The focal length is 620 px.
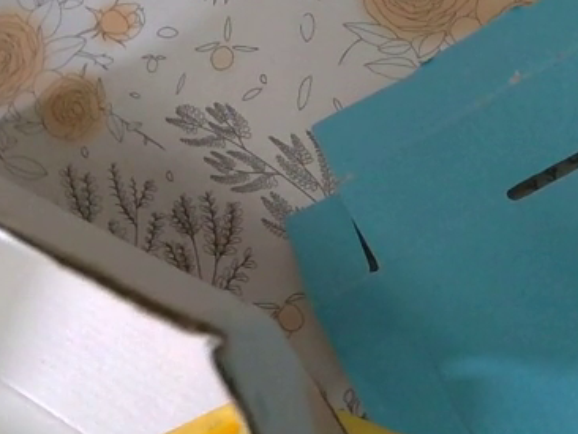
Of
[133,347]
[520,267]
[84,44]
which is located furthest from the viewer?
[84,44]

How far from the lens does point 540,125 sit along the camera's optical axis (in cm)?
18.6

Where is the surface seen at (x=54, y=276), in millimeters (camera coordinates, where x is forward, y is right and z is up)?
(230, -88, -23)

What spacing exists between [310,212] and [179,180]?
0.170ft

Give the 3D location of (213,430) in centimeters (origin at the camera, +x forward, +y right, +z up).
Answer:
(8.3, -1.0, -2.8)

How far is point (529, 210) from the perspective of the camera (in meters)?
0.185

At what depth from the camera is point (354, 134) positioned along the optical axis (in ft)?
0.674

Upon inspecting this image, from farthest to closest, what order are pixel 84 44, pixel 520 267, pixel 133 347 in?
pixel 84 44 > pixel 133 347 > pixel 520 267

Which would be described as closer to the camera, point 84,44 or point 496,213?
point 496,213

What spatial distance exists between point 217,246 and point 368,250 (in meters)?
0.058

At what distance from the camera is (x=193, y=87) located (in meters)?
0.232

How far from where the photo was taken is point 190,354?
8.58 inches

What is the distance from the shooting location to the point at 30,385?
0.230m

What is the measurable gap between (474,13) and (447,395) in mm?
128

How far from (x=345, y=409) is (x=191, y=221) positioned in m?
0.085

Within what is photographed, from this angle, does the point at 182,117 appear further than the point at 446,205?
Yes

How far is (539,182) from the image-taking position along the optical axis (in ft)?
0.608

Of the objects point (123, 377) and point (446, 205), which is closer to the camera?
point (446, 205)

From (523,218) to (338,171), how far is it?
0.058 meters

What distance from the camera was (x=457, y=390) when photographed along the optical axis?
188mm

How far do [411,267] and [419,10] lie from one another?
0.305 feet

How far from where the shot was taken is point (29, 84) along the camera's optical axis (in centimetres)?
24.7

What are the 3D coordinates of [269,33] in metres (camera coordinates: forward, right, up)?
(0.228, -0.007, 0.068)
